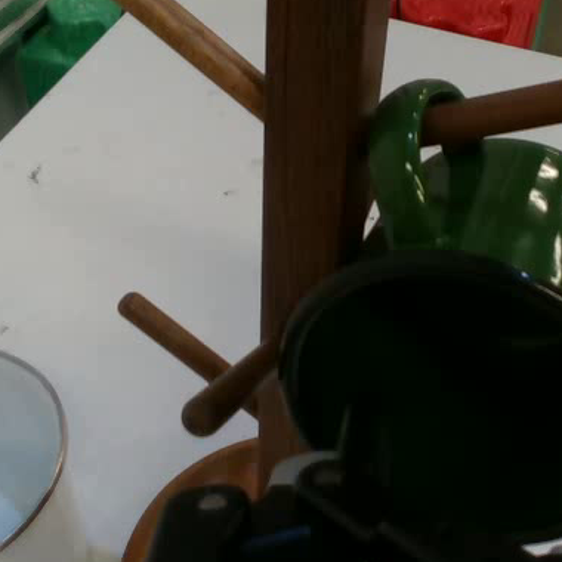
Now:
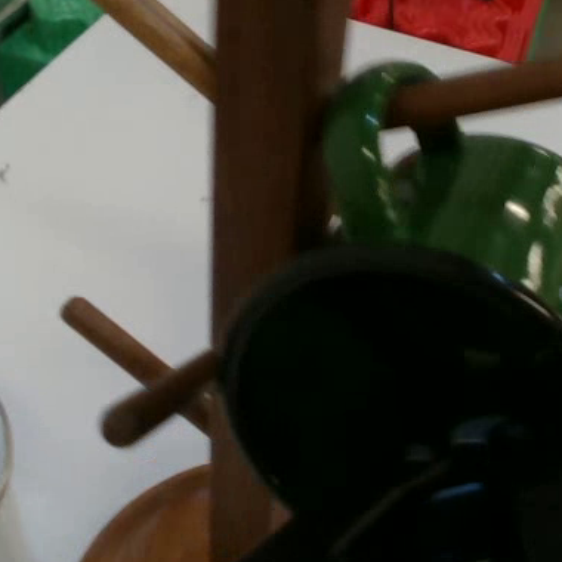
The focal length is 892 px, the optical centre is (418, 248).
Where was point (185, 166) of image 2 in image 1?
[207, 161]
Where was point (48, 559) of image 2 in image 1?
[100, 536]
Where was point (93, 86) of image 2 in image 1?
[116, 87]
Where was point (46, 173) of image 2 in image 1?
[76, 174]
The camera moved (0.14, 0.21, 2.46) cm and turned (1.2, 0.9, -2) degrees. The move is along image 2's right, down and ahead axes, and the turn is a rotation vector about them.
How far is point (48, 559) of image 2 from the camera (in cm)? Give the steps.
Same point in image 1: (100, 536)
Lens distortion: small
With the camera's turn undone = (100, 536) rotated by (-1.2, -0.9, 2) degrees = (72, 547)
Disparity in x = 72 - 48 = 24 px
Pixels from centre = 72 - 418 = -346 px
Depth = (focal length · move right - pixels from centre · move ahead) / disparity = (892 · 0.14 - (-346) · 2.46) / 24 = (124.88 - (-851.16)) / 24 = 976.04 / 24 = 40.7 cm
